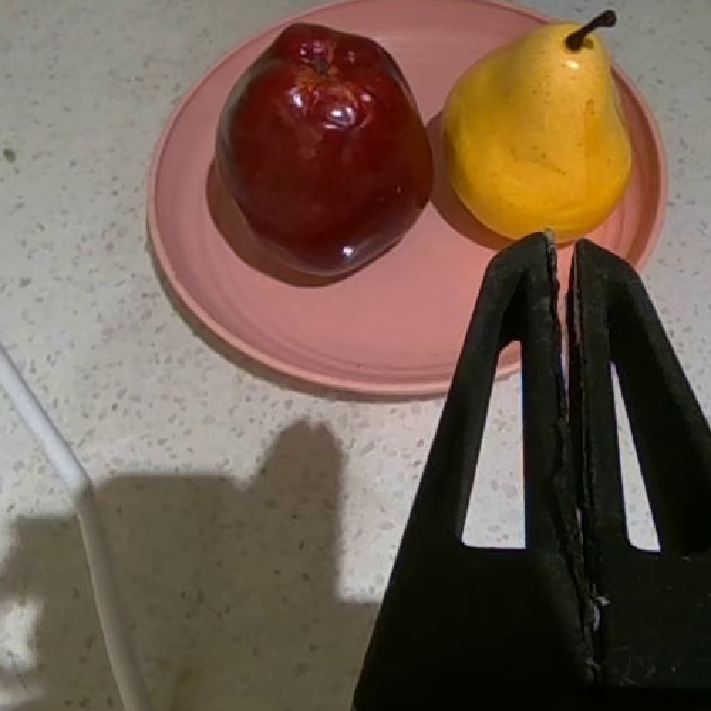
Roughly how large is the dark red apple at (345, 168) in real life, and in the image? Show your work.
Actual size ≈ 7.2 cm
Edges: (246, 69), (407, 230)
Size in the image = sqrt((407 - 246)^2 + (230 - 69)^2) = 228 px
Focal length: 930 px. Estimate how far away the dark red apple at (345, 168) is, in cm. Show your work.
Depth = focal length * actual size / size in the image = 930 * 7.2 / 228 = 29.4 cm
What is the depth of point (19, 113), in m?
0.380
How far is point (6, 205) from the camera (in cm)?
35.5
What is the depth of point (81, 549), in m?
0.285
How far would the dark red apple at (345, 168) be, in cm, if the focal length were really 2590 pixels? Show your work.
Depth = focal length * actual size / size in the image = 2590 * 7.2 / 228 = 81.8 cm
